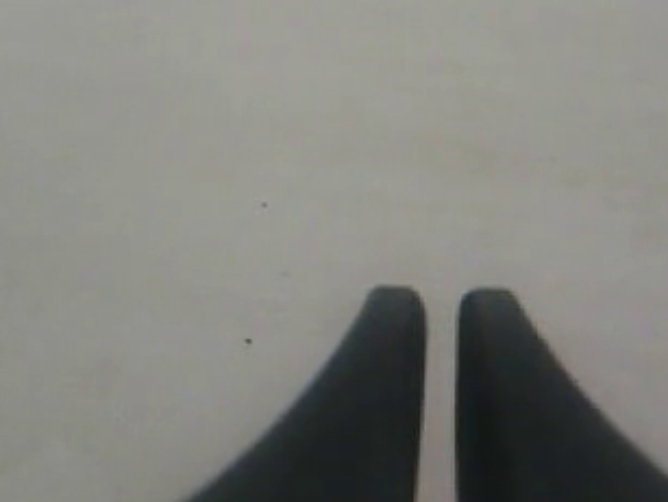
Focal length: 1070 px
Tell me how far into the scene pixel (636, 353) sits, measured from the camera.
About 33.8 centimetres.

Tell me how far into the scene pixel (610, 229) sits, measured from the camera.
About 38.1 centimetres.

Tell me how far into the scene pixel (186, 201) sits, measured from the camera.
About 41.7 centimetres.

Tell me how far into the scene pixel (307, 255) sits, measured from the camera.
About 38.8 centimetres.

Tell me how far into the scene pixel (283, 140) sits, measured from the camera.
About 44.1 centimetres.

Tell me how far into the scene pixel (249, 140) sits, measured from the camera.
About 44.3 centimetres.

